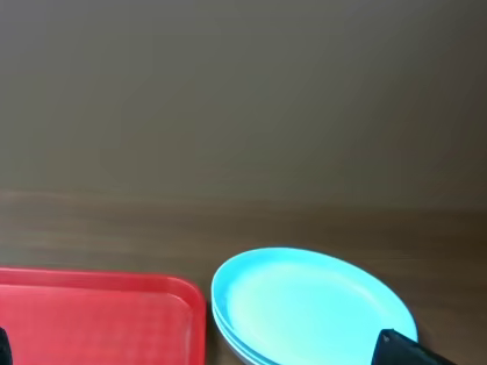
- How far are you from the red tray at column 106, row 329? Measure from the fingertips.
[A] 44.3 inches
[B] 10.9 inches
[C] 89.4 inches
[D] 21.9 inches
- [B]
